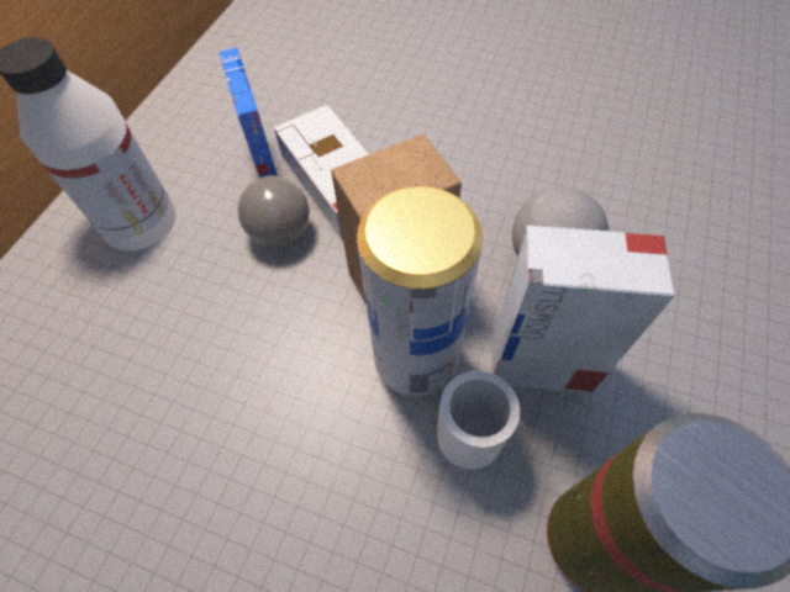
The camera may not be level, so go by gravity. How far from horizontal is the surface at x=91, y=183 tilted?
Around 90 deg
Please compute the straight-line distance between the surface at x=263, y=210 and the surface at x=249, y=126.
Around 2.1 inches
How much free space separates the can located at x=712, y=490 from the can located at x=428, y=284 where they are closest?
Around 3.4 inches
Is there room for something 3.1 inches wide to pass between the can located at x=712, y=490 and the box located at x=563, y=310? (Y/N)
N
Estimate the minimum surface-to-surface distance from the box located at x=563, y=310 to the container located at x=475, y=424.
Around 0.6 inches
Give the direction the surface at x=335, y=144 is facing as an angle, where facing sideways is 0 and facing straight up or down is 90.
Around 90 deg
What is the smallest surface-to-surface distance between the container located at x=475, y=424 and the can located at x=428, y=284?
Around 0.5 inches
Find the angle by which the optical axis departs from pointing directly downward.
Around 31 deg
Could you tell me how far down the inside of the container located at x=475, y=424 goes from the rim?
Around 1.9 inches
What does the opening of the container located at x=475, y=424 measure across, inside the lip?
Around 1.2 inches
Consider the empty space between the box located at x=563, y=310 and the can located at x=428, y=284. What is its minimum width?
Around 0.8 inches
